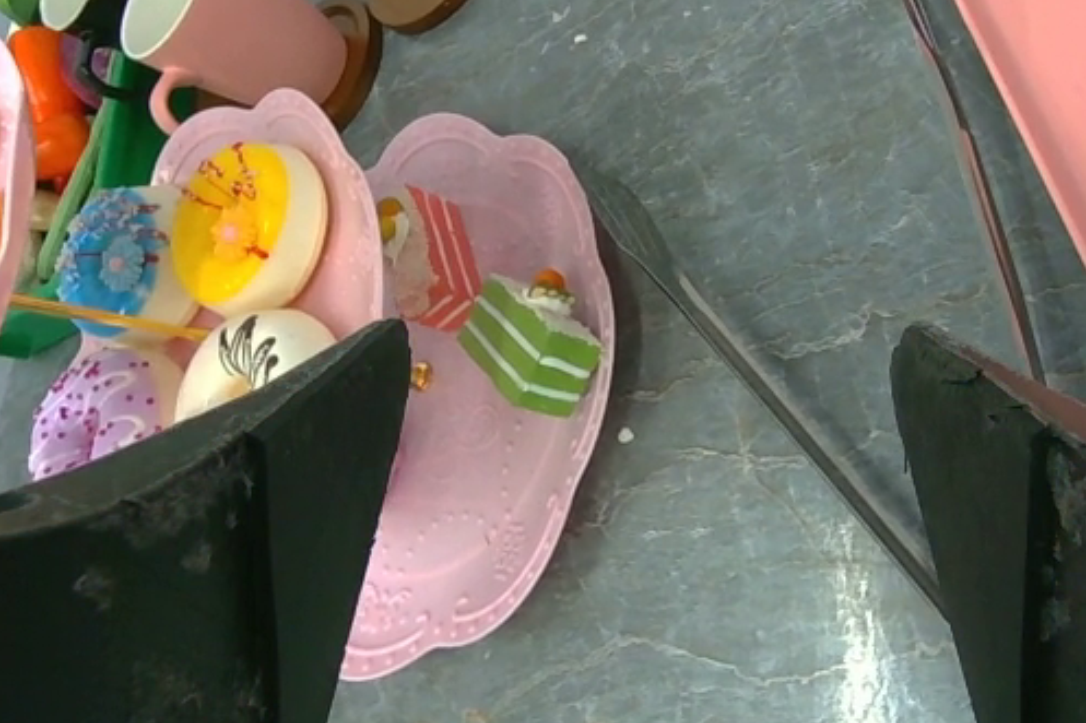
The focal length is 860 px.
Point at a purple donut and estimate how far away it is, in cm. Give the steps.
Pixel: (116, 394)
Opposite edges: (34, 433), (178, 369)
Size in the image = √((178 − 34)² + (433 − 369)²) = 158 px
True size ≈ 6.0 cm
Depth = focal length × true size / size in the image = 860 × 6.0 / 158 = 32.7 cm
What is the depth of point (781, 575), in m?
0.296
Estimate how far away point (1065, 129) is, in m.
0.285
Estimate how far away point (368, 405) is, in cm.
13.1
